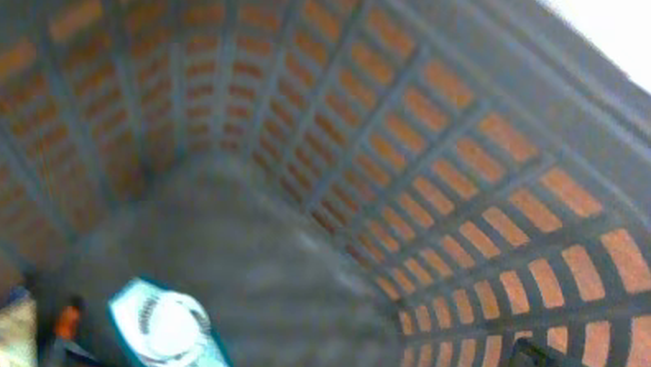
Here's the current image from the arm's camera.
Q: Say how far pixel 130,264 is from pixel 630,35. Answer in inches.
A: Best guess: 16.5 inches.
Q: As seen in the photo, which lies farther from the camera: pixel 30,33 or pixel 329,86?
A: I think pixel 329,86.
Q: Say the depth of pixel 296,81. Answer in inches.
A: About 12.5 inches.
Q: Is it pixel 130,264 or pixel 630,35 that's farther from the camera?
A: Probably pixel 630,35.
